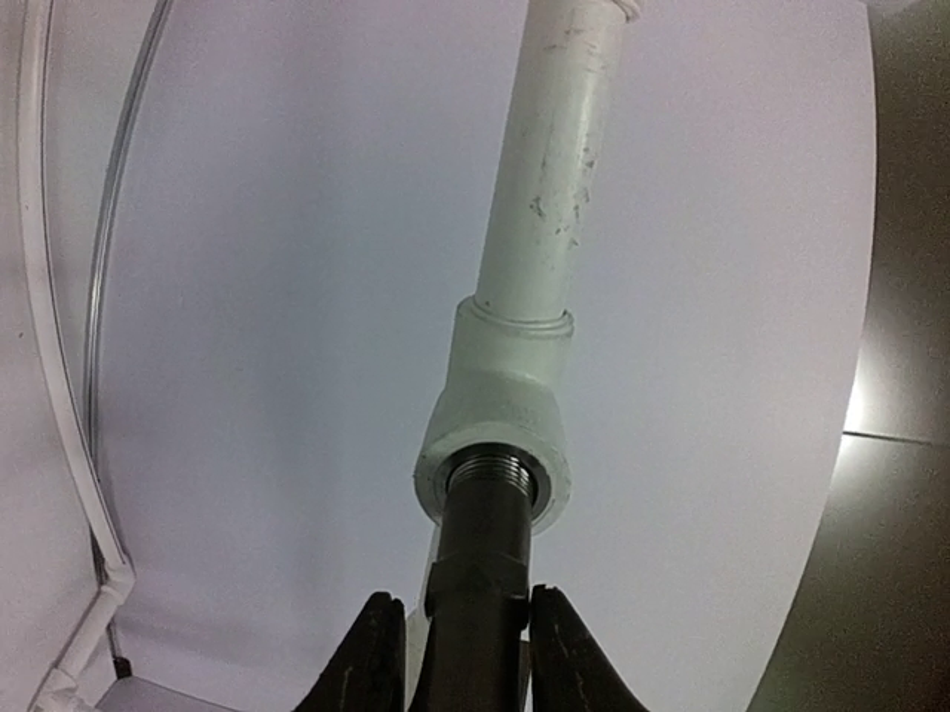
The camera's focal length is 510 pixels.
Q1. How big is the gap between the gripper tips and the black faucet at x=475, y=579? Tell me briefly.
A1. Measured at the fingertips, my distance to the black faucet at x=475, y=579 is 0.6 in.

